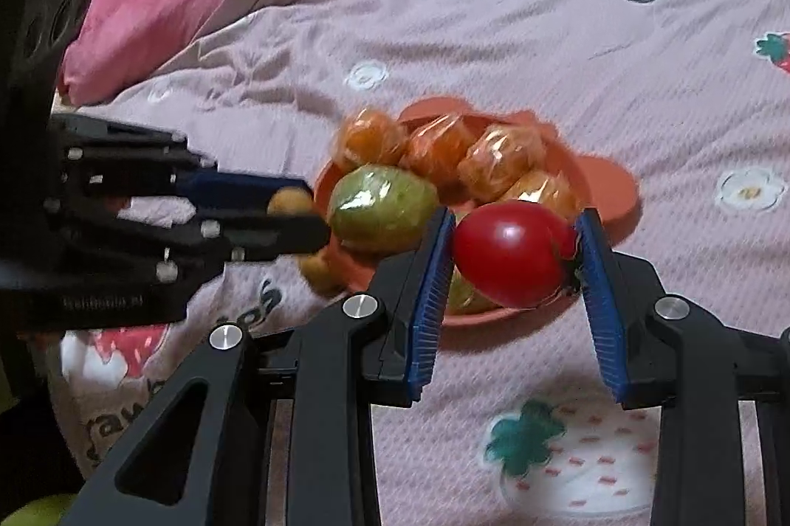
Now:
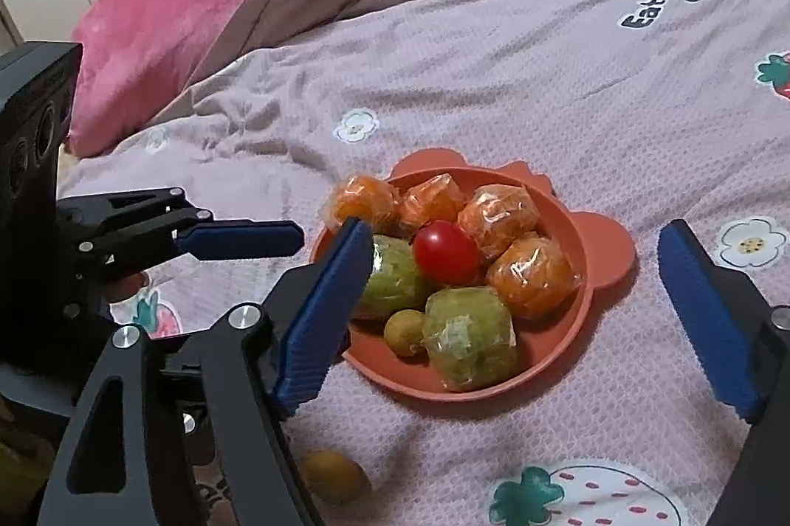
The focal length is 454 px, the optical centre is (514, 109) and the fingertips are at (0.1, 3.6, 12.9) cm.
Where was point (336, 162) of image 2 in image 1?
[344, 106]
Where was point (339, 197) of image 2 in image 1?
[349, 128]
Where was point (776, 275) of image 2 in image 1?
[775, 219]
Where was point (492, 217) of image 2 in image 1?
[501, 152]
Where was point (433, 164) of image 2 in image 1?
[441, 109]
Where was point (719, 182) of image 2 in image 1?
[719, 135]
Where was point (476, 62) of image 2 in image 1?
[487, 23]
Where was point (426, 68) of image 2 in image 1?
[438, 27]
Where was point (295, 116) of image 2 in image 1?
[306, 65]
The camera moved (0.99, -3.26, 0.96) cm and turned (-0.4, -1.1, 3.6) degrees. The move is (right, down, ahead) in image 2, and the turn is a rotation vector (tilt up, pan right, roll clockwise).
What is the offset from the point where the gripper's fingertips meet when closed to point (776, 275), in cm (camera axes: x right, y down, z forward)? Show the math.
Same point in image 1: (775, 219)
Lens distortion: too large to triangulate
Depth by eye ≈ 17.1 cm
Right of the camera ≈ 11.9 cm
Down from the camera ≈ 7.5 cm
From the fingertips = (right, down, depth) − fingertips = (11.9, 7.5, 17.1) − (0.1, 3.6, 12.9) = (11.8, 3.9, 4.2) cm
Between the fingers? no
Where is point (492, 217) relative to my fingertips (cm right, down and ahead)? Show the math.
Same point in image 1: (501, 152)
Lens distortion: small
With the camera's turn undone = (501, 152) rotated by (0.4, 1.1, -3.6) degrees = (512, 149)
Shift in y = 149 − 217 = -68 px
Pixels from centre = 149 − 109 = 40 px
Depth = (focal length × move down − pixels from centre × move ahead) ÷ shift = (454 × (-3.26) − 40 × 0.96) ÷ (-68) = (-1480.04 − 38.4) ÷ (-68) = -1518.44 ÷ (-68) = 22.3 cm
Right of the camera = (x − centre x) × depth ÷ focal length = (492 − 514) × 22.3 ÷ 454 = -1.1 cm
Down from the camera = (y − centre y) × depth ÷ focal length = (217 − 109) × 22.3 ÷ 454 = 5.3 cm
From the fingertips = (right, down, depth) − fingertips = (-1.1, 5.3, 22.3) − (0.1, 3.6, 12.9) = (-1.2, 1.7, 9.4) cm
Between the fingers? no
